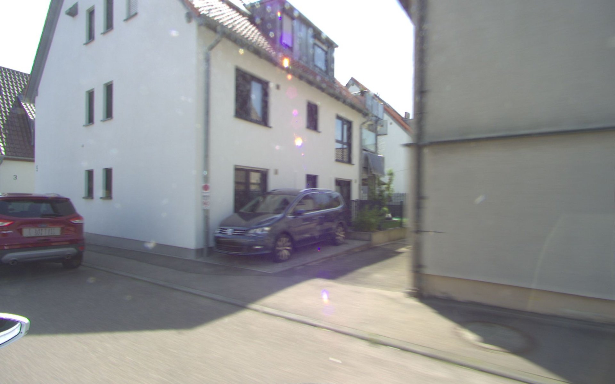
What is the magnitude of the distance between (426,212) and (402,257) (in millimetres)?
4642

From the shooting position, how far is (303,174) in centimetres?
1187

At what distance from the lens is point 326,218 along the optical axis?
907cm

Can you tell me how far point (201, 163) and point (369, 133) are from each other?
35.7 feet

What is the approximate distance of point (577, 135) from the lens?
12.2 feet

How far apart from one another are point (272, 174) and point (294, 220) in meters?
3.03

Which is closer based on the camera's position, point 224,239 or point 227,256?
point 224,239

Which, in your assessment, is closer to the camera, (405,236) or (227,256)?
(227,256)

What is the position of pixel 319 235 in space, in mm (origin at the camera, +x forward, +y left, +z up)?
(8618, -328, -996)

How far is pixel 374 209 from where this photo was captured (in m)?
11.6

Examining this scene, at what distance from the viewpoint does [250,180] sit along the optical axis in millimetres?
9669

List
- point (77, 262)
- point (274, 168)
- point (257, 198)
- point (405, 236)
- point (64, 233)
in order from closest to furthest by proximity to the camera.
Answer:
point (64, 233) → point (77, 262) → point (257, 198) → point (274, 168) → point (405, 236)

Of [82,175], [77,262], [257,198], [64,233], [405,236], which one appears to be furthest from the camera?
[405,236]

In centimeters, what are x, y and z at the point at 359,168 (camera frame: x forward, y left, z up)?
(1588, -259, 141)

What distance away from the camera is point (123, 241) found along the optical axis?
9915mm

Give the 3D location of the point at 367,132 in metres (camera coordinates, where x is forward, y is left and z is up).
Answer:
(16.47, -3.11, 3.31)

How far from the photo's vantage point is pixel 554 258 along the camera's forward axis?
12.5ft

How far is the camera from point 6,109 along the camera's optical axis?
18483 mm

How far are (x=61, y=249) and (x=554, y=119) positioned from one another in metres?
8.72

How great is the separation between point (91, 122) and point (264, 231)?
8.97 m

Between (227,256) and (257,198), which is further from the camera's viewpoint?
(257,198)

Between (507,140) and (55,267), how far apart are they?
9314mm

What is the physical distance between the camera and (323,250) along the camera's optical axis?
908cm
